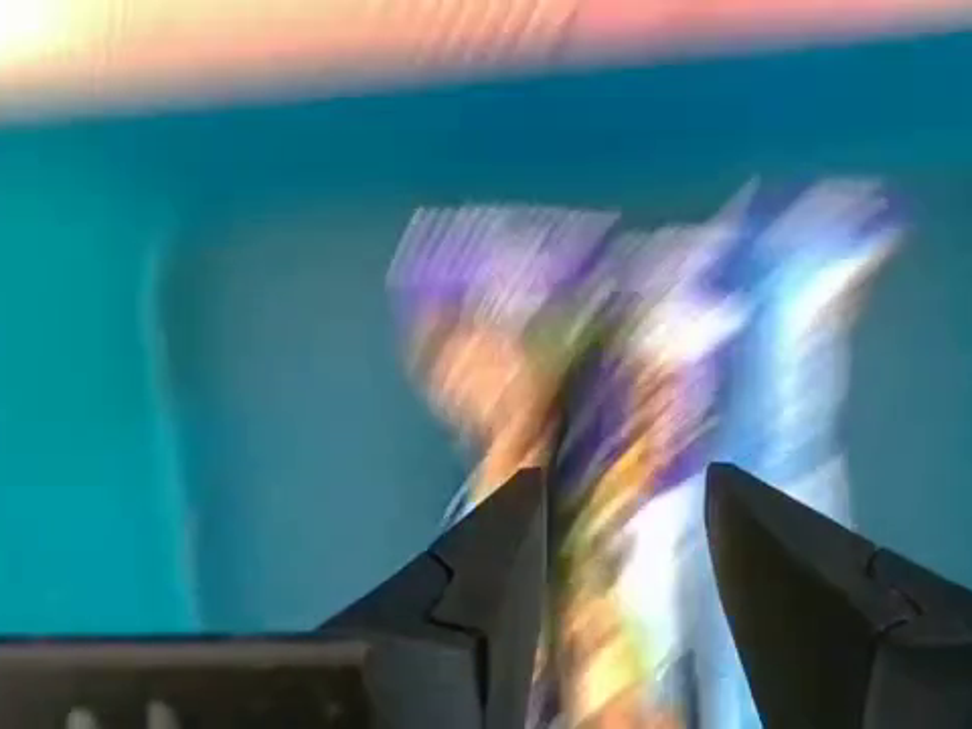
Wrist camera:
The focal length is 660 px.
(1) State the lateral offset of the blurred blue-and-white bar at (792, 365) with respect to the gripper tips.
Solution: right by 4.3 cm
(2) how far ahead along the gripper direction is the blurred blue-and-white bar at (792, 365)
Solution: roughly 4.5 cm
